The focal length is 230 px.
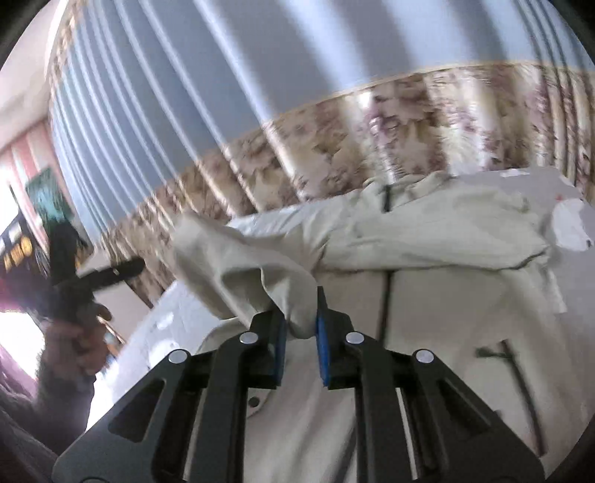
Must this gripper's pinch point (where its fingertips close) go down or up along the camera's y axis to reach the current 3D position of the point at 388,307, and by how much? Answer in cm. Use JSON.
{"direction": "down", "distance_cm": 4.9}

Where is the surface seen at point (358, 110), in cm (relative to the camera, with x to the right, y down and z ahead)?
(14.7, -31.5, 49.3)

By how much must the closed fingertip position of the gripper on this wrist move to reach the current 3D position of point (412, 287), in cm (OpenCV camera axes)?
(14.4, 2.6, 13.4)

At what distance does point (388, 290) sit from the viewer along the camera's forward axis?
0.278 meters

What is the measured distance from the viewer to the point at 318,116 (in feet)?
1.792

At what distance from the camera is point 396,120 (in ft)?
1.487

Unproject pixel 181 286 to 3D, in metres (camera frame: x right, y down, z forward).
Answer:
(-0.327, 0.135, 0.572)

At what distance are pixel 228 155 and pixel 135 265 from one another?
51.7 centimetres

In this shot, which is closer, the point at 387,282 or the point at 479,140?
the point at 387,282

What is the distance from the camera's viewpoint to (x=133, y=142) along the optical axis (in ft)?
2.405

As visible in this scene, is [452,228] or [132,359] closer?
[452,228]

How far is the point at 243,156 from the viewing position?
2.175 feet

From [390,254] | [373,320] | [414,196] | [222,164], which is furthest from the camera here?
[222,164]

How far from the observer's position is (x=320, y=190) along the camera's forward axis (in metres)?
0.627

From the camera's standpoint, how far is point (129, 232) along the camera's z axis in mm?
1263

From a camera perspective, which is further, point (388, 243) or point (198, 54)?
point (198, 54)

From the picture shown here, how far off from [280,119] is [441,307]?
1.722 ft

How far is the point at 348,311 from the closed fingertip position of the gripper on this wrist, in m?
0.171

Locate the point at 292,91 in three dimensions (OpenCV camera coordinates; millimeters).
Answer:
(-16, -367, 492)

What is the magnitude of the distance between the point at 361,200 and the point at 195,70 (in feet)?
1.971

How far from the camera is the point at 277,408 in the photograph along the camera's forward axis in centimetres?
21.1

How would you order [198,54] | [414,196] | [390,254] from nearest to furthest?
1. [390,254]
2. [414,196]
3. [198,54]

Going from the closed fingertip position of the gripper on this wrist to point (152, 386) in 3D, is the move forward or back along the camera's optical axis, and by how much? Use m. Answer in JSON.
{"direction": "back", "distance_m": 0.083}

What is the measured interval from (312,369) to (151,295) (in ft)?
5.502

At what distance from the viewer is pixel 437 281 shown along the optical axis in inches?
9.79

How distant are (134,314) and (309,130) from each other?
1698 millimetres

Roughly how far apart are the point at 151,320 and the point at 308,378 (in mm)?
489
